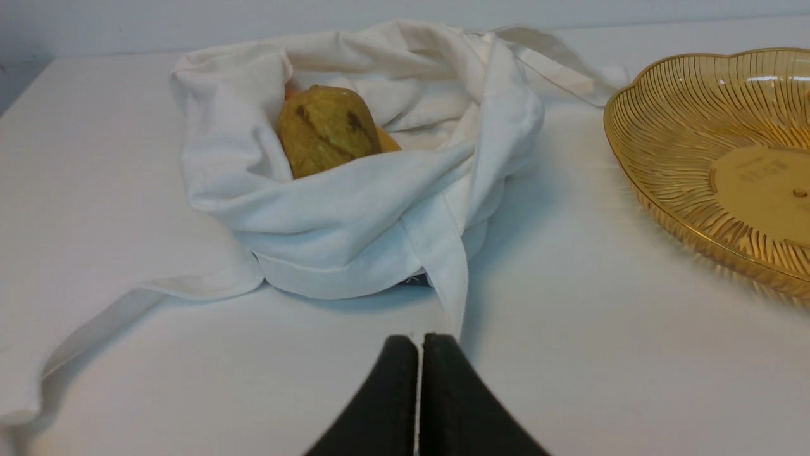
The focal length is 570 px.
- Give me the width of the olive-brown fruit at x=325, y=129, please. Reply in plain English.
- The estimated width of the olive-brown fruit at x=325, y=129 is 0.043 m.
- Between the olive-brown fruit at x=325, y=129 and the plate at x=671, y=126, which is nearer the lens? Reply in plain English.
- Of the plate at x=671, y=126 and the olive-brown fruit at x=325, y=129, the lower depth value goes to the olive-brown fruit.
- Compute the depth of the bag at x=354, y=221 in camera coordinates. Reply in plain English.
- From the look of it, the bag at x=354, y=221 is 0.249 m from the camera.
